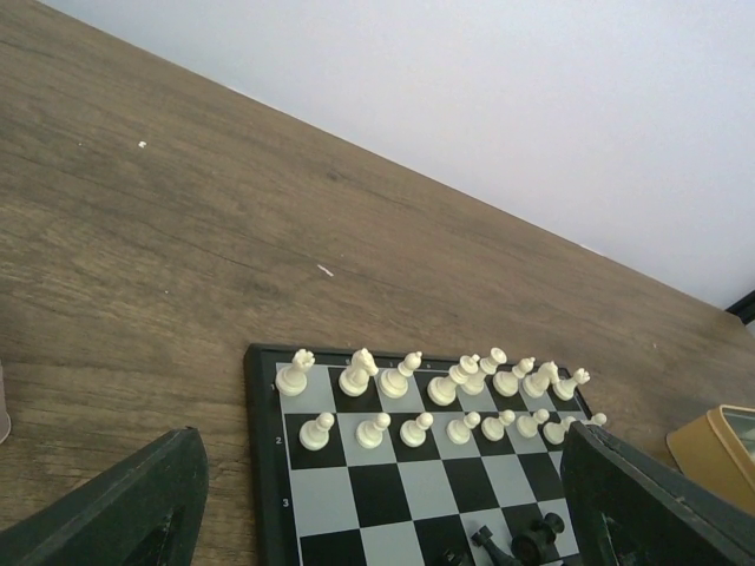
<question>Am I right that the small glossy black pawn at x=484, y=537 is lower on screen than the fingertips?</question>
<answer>Yes.</answer>
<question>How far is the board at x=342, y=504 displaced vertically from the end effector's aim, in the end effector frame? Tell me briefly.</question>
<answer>Looks like 127 mm down.</answer>
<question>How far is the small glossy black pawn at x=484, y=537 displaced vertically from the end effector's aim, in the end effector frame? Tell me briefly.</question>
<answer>Looks like 154 mm down.</answer>
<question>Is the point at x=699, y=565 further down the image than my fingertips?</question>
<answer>Yes.</answer>
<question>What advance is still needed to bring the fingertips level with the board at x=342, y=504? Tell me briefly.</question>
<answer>The board at x=342, y=504 is 94 mm ahead.</answer>
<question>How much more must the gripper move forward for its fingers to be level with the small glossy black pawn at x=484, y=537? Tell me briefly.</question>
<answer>Something like 95 mm.</answer>
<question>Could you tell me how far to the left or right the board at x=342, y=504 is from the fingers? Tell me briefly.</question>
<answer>I'd say 21 mm left.</answer>
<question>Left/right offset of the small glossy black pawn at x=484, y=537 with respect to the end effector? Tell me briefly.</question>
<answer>54 mm right or so.</answer>
